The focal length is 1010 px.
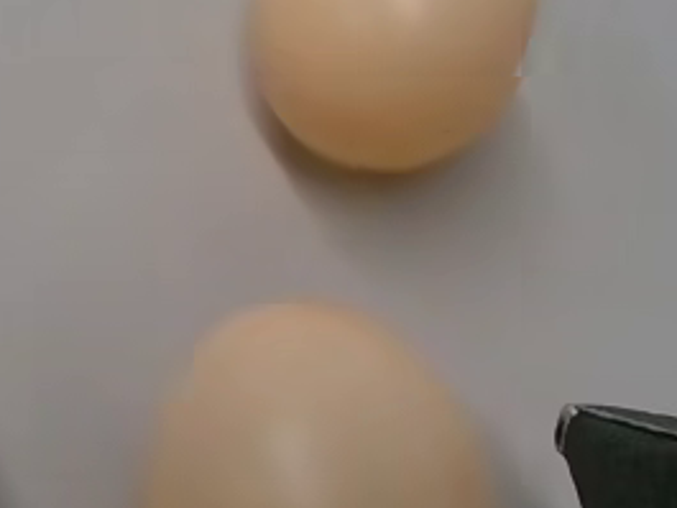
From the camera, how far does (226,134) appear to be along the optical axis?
0.150 meters

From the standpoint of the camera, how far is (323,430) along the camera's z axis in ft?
0.334

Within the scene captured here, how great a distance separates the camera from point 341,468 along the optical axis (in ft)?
0.327

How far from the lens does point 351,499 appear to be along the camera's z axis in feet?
0.322

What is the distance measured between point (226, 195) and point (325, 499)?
0.195 feet

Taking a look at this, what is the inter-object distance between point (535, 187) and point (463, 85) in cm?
2.9

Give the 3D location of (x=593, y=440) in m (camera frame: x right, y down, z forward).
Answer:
(0.023, 0.017, 0.097)

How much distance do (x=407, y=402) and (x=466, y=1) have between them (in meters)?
0.056

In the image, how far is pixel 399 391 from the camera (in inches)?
4.32

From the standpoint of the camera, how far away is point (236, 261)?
0.459ft

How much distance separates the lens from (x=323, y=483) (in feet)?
0.323

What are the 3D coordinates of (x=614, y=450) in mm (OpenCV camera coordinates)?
(25, 18, 94)

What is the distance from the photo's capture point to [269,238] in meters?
0.144

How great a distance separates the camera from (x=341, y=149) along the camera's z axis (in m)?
0.141

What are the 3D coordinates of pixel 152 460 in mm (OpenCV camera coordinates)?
(-22, 24, 115)
